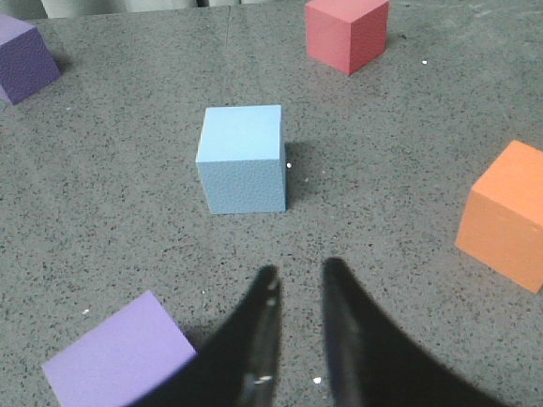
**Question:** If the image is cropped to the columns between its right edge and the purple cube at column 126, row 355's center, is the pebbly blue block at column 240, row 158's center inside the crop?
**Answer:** yes

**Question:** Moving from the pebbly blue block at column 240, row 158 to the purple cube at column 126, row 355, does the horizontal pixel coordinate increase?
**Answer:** no

